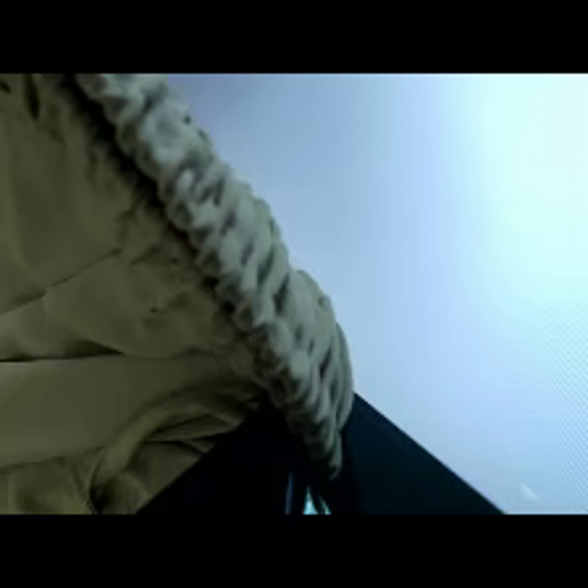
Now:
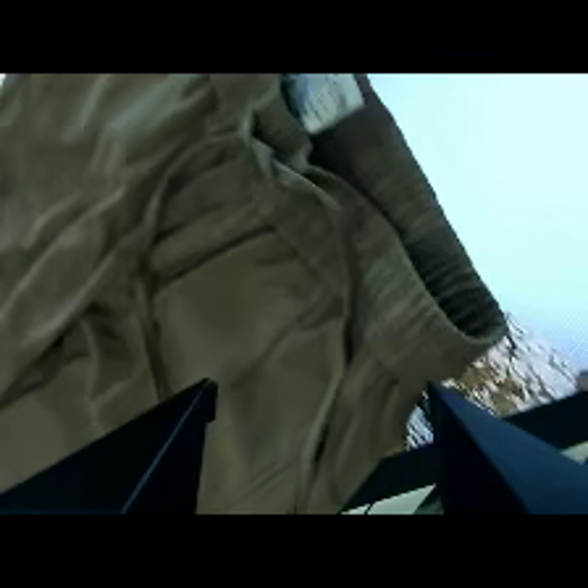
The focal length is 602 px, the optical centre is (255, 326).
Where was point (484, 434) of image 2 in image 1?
on the gripper
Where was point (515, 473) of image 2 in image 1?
on the gripper
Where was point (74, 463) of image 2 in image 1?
on the gripper
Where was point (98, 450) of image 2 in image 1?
on the gripper
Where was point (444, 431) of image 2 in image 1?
on the gripper
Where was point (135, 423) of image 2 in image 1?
on the gripper
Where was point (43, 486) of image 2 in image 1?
on the gripper
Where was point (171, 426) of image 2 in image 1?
on the gripper
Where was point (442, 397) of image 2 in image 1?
on the gripper
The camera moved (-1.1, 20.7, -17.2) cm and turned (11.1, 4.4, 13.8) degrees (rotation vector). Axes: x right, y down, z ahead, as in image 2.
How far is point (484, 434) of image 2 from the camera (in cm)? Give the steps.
Match in image 1: it moves with the camera, so can't triangulate
Depth ≈ 12.9 cm
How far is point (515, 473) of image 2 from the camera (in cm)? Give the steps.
Match in image 1: it moves with the camera, so can't triangulate
Depth ≈ 11.3 cm
